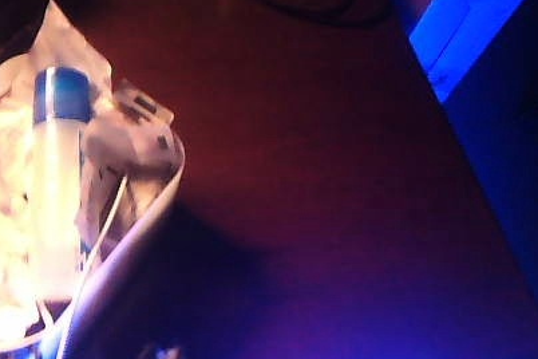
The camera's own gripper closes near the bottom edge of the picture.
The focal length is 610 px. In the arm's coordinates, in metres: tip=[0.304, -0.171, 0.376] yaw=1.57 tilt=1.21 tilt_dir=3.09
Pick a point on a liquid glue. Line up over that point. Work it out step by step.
Liquid glue: pixel (59, 182)
Going straight down, the gripper lands: below the image
Gap right in the image ≈ -0.068 m
Gap up in the image ≈ 0.185 m
Image right, in the arm's axes = (cos(yaw), sin(yaw)) = (cos(1.57), sin(1.57)) = (0.001, 1.000)
Image up, in the arm's axes = (-sin(yaw), cos(yaw)) = (-1.000, 0.001)
Move = gap right × image right + gap up × image up = -0.068 × (0.001, 1.000) + 0.185 × (-1.000, 0.001) = (-0.185, -0.068) m
Target = tip + move = (0.304, -0.171) + (-0.185, -0.068) = (0.119, -0.239) m
Distance to move = √((-0.185)² + (-0.068)²) = 0.197 m
Lined up before moving (within 0.02 m)? 0.197 ≥ 0.02, so no
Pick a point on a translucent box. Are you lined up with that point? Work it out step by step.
Translucent box: pixel (135, 223)
Going straight down, the gripper lands: below the image
Gap right in the image ≈ -0.017 m
Gap up in the image ≈ 0.169 m
Image right, in the arm's axes = (cos(yaw), sin(yaw)) = (cos(1.57), sin(1.57)) = (0.001, 1.000)
Image up, in the arm's axes = (-sin(yaw), cos(yaw)) = (-1.000, 0.001)
Move = gap right × image right + gap up × image up = -0.017 × (0.001, 1.000) + 0.169 × (-1.000, 0.001) = (-0.169, -0.017) m
Target = tip + move = (0.304, -0.171) + (-0.169, -0.017) = (0.135, -0.188) m
Distance to move = √((-0.169)² + (-0.017)²) = 0.170 m
Lined up (within 0.02 m)? 0.170 ≥ 0.02, so no
